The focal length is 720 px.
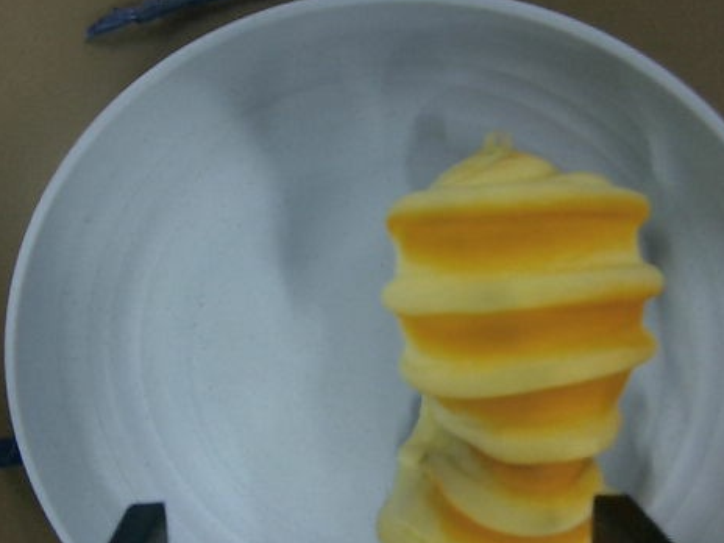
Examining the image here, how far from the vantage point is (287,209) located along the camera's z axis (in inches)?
7.55

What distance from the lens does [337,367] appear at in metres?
0.205

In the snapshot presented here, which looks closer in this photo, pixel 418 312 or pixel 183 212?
pixel 418 312

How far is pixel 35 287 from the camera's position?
0.589ft

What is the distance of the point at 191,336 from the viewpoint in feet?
0.667

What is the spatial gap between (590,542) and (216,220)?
0.118 meters

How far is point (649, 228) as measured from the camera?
0.187m

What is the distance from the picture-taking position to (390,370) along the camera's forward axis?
0.205 metres

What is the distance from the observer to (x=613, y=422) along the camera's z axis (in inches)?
6.12

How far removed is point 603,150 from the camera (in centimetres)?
18.3

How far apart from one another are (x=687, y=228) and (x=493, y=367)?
6.8 centimetres

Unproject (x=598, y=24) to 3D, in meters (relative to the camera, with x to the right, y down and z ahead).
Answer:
(0.057, -0.059, 0.174)

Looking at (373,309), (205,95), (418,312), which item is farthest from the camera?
(373,309)

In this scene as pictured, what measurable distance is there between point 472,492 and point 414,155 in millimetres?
83

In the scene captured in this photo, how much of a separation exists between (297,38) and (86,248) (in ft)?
0.250

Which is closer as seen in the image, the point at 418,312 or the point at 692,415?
the point at 418,312

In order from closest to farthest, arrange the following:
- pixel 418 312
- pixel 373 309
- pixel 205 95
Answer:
pixel 418 312
pixel 205 95
pixel 373 309

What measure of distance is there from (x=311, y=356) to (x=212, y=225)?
46 millimetres

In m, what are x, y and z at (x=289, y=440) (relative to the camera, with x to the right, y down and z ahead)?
(-0.021, 0.050, 0.213)

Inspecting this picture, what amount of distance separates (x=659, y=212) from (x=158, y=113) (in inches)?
4.97

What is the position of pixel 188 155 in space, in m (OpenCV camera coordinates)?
(-0.045, -0.030, 0.183)

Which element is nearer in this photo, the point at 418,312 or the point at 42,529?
the point at 418,312

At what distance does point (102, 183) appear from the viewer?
175 millimetres
